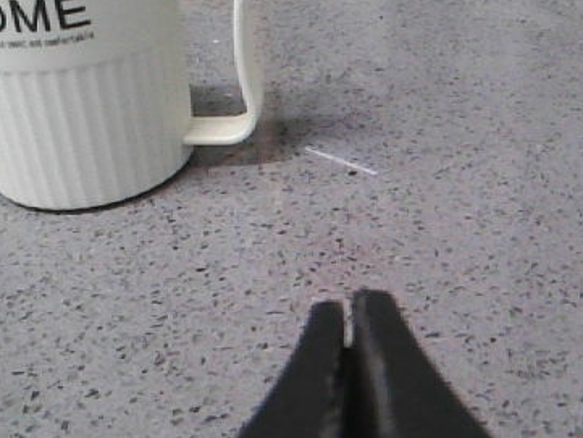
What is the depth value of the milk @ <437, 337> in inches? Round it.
I can't tell, because I don't see any milk.

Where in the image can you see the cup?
<70, 46>

